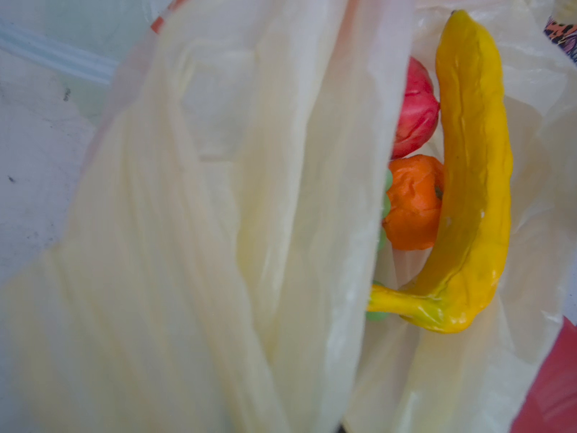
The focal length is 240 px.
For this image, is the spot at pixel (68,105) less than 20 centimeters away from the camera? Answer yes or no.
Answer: yes
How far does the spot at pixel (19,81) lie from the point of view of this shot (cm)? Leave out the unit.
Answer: 12.6
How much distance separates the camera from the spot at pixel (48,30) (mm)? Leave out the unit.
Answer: 138
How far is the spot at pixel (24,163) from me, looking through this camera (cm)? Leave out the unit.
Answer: 11.8
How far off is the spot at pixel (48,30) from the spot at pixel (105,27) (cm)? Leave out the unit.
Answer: 3.1
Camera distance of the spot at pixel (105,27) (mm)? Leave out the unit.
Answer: 153
